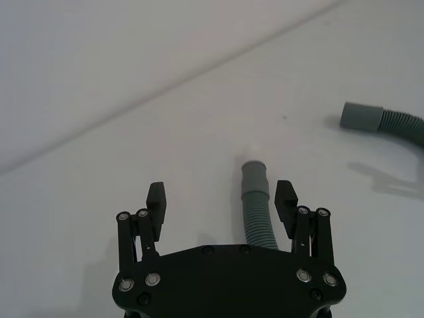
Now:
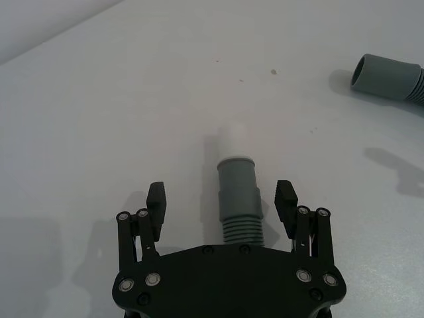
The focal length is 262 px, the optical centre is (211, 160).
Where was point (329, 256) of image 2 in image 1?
on the gripper
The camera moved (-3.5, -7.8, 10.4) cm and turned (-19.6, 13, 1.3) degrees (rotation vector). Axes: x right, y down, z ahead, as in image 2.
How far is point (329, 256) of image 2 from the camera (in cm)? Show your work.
Match in image 1: it moves with the camera, so can't triangulate
Estimated depth ≈ 11.5 cm
